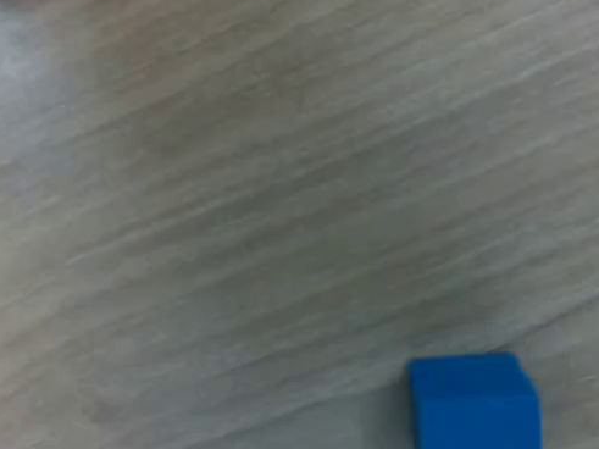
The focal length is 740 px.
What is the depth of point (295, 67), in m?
0.17
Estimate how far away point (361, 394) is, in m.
0.18
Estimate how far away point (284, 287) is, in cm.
18.0
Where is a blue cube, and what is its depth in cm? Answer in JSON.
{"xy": [476, 428], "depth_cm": 15.8}
